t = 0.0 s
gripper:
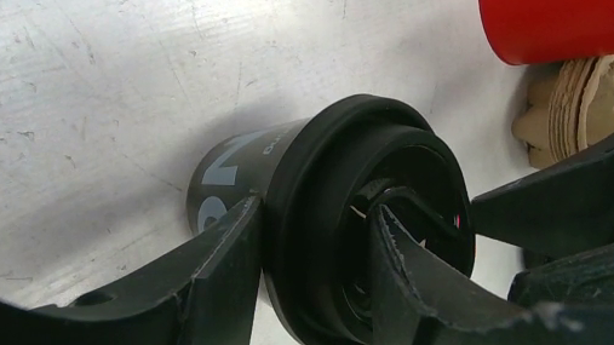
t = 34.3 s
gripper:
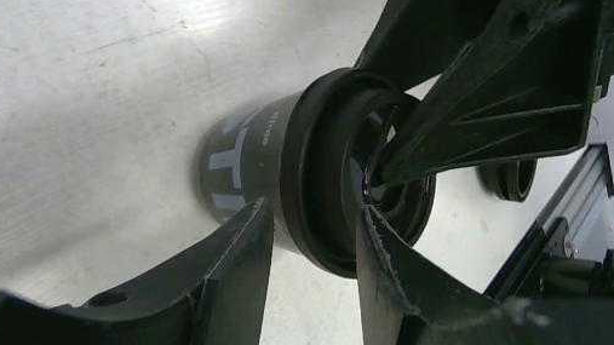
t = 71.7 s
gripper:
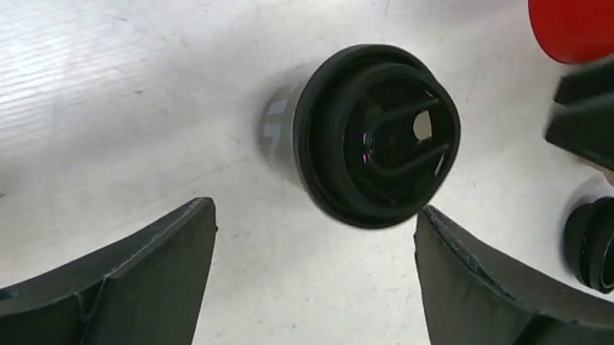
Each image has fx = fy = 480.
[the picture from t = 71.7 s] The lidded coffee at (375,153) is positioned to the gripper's right.
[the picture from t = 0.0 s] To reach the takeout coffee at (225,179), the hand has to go left.
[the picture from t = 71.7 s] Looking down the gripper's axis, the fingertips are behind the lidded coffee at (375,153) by 57 millimeters.
